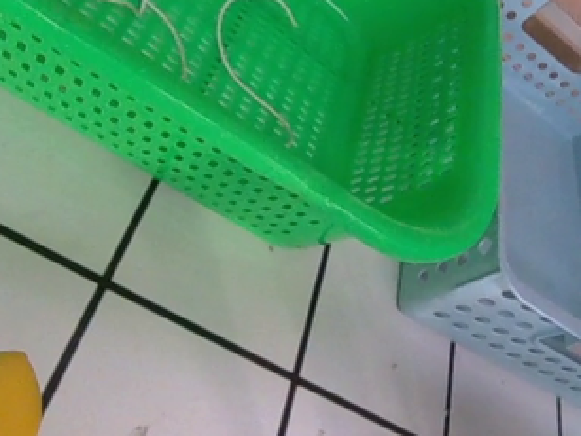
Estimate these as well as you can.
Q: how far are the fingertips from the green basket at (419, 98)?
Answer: 270 millimetres
